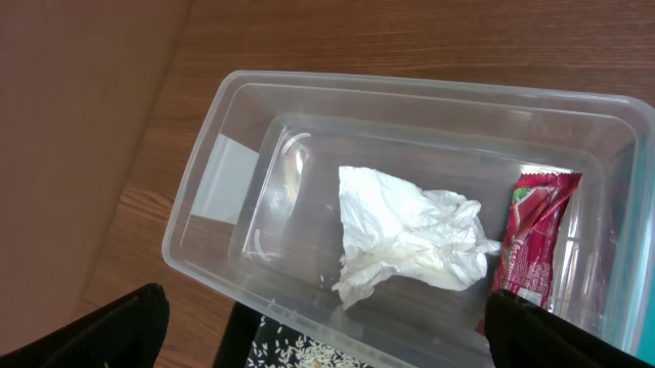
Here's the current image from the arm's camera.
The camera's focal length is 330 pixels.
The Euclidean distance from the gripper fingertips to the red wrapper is 22cm.
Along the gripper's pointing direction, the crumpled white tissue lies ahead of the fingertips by 15cm.
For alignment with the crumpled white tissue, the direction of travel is right.
